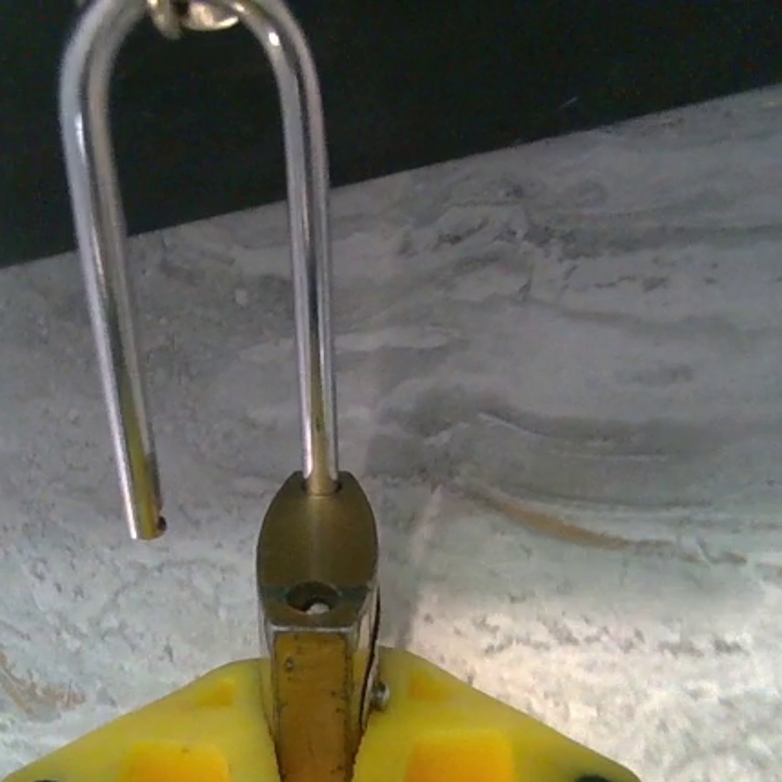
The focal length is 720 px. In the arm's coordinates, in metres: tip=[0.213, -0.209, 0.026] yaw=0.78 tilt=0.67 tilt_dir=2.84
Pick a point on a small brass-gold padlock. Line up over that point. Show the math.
Small brass-gold padlock: pixel (315, 602)
Where the gripper would land: (341, 687)
Gap right in the image ≈ 0.008 m (as if seen from straight overhead; perspective puts the point's pixel left of the landing spot)
Gap up in the image ≈ 0.016 m
Image right, in the arm's axes = (cos(yaw), sin(yaw)) = (cos(0.78), sin(0.78)) = (0.711, 0.703)
Image up, in the arm's axes = (-sin(yaw), cos(yaw)) = (-0.703, 0.711)
Move = gap right * image right + gap up * image up = 0.008 * (0.711, 0.703) + 0.016 * (-0.703, 0.711) = (-0.006, 0.017) m
Target = tip + move = (0.213, -0.209) + (-0.006, 0.017) = (0.207, -0.192) m
Length of the move = sqrt((-0.006)^2 + 0.017^2) = 0.018 m
Lined up before the move (within 0.02 m)? 0.018 < 0.02, so yes
